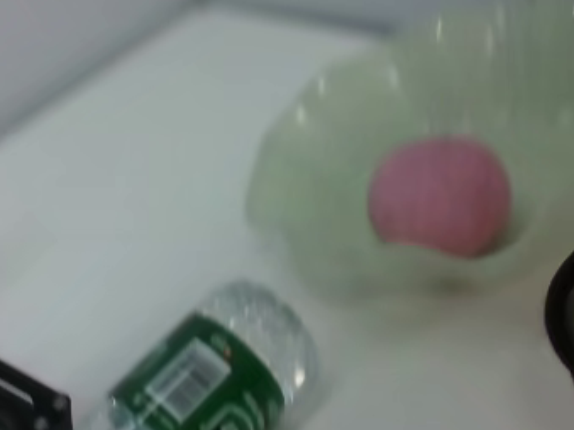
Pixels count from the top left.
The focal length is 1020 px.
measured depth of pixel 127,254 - 62 centimetres.
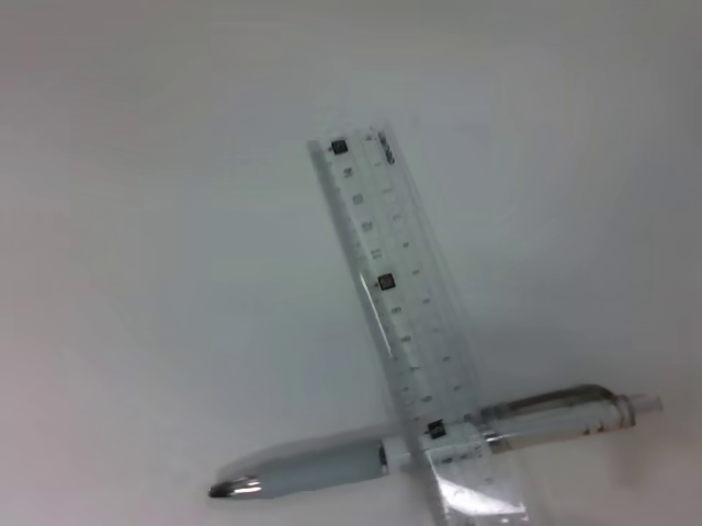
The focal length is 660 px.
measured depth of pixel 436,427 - 22 centimetres.
